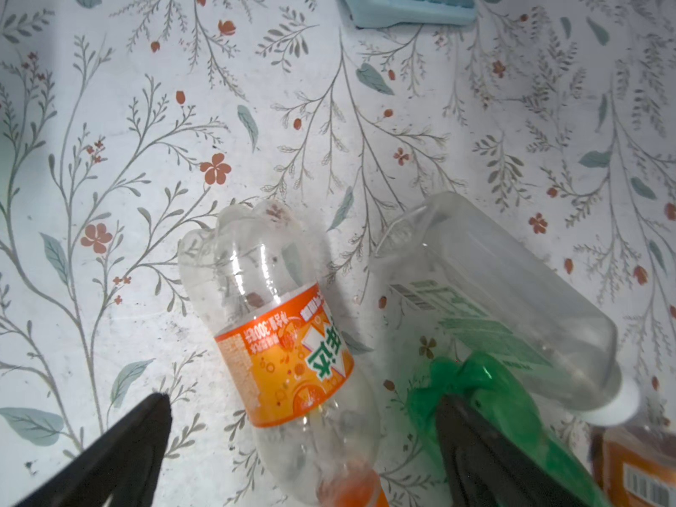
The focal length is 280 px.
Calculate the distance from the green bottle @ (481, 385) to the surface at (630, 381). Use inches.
3.5 inches

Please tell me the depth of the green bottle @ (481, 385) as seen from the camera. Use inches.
6.3 inches

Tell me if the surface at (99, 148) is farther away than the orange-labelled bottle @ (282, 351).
yep

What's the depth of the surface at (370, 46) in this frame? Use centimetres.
22.2 centimetres

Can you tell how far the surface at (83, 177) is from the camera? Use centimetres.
14.9 centimetres

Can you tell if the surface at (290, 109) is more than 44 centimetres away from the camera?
nope

